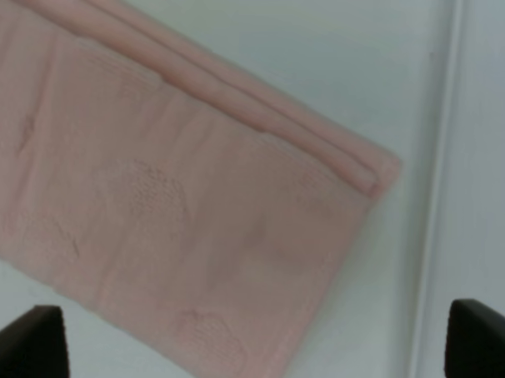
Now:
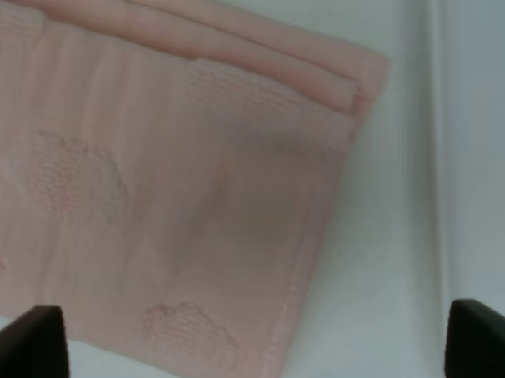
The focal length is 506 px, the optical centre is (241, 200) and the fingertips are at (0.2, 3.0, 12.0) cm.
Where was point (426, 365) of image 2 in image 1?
out of view
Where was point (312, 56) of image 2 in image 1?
[346, 147]
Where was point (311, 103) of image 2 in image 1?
[340, 181]
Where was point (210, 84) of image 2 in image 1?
[270, 152]
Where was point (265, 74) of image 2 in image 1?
[311, 154]
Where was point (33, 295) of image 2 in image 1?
[95, 283]
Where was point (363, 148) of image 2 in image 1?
[371, 224]
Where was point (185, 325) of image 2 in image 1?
[209, 330]
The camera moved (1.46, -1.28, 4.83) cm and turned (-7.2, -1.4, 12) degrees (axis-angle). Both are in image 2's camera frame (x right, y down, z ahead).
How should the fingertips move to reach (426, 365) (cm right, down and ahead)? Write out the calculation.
Match in image 1: out of view, so can't triangulate
Estimated depth ≈ 20.0 cm
Right of the camera ≈ 7.2 cm
Down from the camera ≈ 6.4 cm
From the fingertips = (right, down, depth) - fingertips = (7.2, 6.4, 20.0) - (0.2, 3.0, 12.0) = (7.0, 3.4, 8.0) cm
Between the fingers? no
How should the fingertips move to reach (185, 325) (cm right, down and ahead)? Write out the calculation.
Match in image 1: (209, 330)
Lens distortion: small
Without the rotation = (209, 330) rotated by (7.2, 1.4, -12) degrees = (242, 267)
Shift in y = 267 - 325 = -58 px
Pixels from centre = 267 - 200 = 67 px
Depth = (focal length · move down - pixels from centre · move ahead) / shift = (506 · (-1.28) - 67 · 4.83) / (-58) = (-647.68 - 323.61) / (-58) = -971.29 / (-58) = 16.7 cm
Right of the camera = (x - centre x) · depth / focal length = (185 - 241) · 16.7 / 506 = -1.8 cm
Down from the camera = (y - centre y) · depth / focal length = (325 - 200) · 16.7 / 506 = 4.1 cm
From the fingertips = (right, down, depth) - fingertips = (-1.8, 4.1, 16.7) - (0.2, 3.0, 12.0) = (-2.0, 1.1, 4.7) cm
Between the fingers? no
